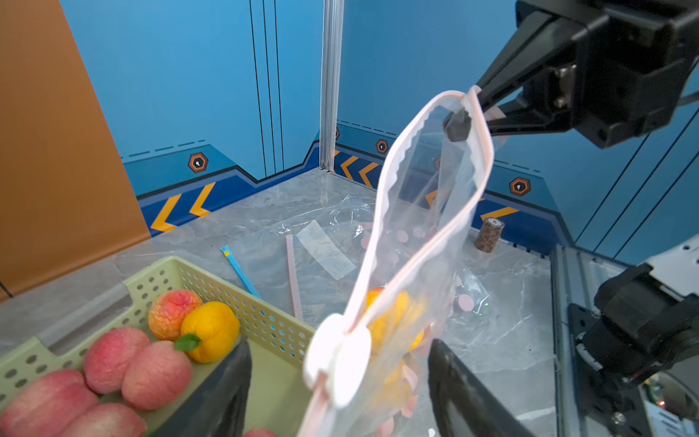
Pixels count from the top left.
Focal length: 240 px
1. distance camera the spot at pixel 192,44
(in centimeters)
About 48.8 cm from the camera.
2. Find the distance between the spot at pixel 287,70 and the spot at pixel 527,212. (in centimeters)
That's roughly 73.4 cm.
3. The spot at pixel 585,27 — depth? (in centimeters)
It's about 13.3 cm away.
